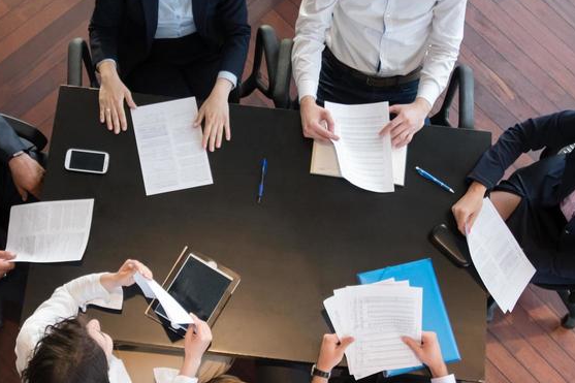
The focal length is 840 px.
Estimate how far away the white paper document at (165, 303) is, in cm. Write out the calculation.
Edge pixels: (133, 275), (187, 326)
Actual size ≈ 21.9 cm
Apparent size = √((187 - 133)² + (326 - 275)²) = 74 px
Distance from the camera = focal length × actual size / apparent size = 840 × 21.9 / 74 = 248.6 cm
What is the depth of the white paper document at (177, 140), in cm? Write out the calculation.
Edge pixels: (163, 102), (179, 190)
Actual size ≈ 29.7 cm
Apparent size = √((179 - 163)² + (190 - 102)²) = 89 px
Distance from the camera = focal length × actual size / apparent size = 840 × 29.7 / 89 = 280.3 cm
